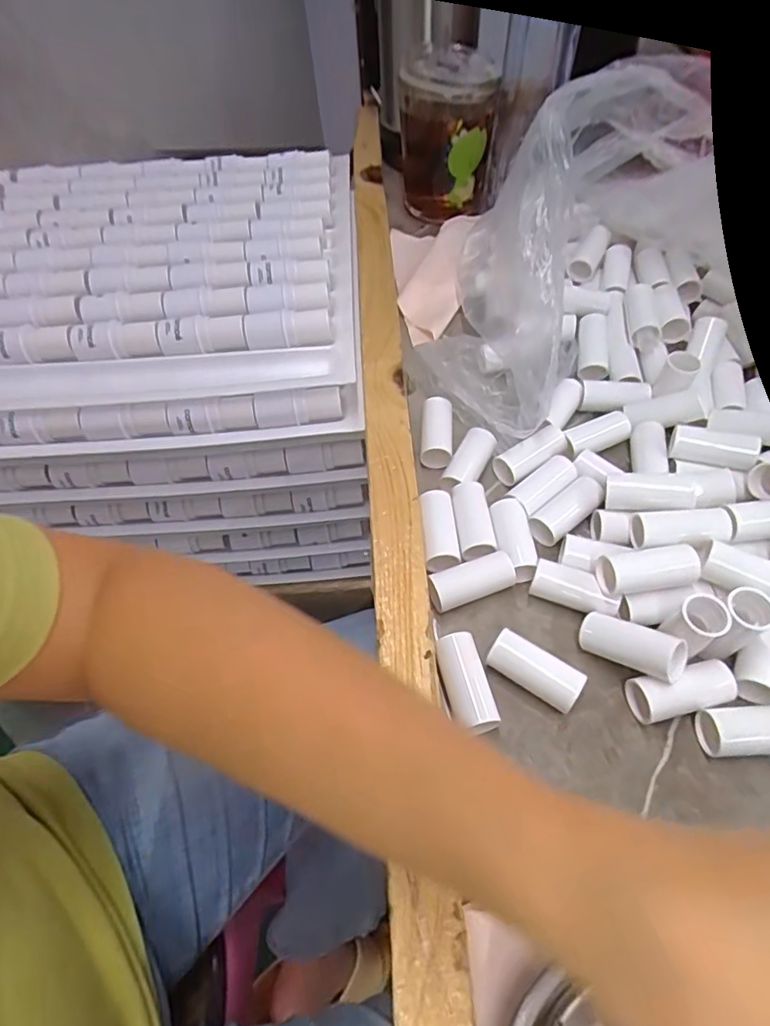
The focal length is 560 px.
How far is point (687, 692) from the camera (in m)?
0.263
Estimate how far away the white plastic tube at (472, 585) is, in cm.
31.3
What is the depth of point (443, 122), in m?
0.474
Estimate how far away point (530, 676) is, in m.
0.272
